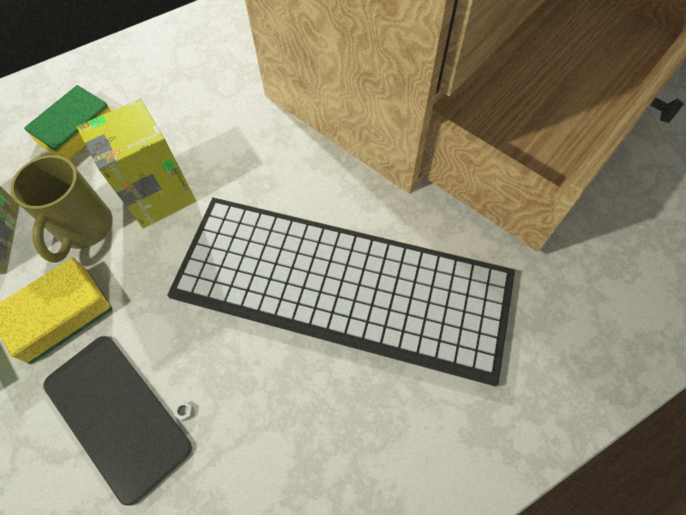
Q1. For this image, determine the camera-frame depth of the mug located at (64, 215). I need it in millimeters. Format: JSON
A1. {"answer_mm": 528}

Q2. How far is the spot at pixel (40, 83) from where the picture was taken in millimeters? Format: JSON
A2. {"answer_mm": 701}

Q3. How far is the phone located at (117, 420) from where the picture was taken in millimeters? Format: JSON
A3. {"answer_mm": 493}

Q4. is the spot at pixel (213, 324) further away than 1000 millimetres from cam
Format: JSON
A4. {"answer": false}

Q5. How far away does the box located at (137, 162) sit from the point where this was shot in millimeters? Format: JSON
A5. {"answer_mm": 512}

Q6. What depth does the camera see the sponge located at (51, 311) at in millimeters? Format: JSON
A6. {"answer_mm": 515}

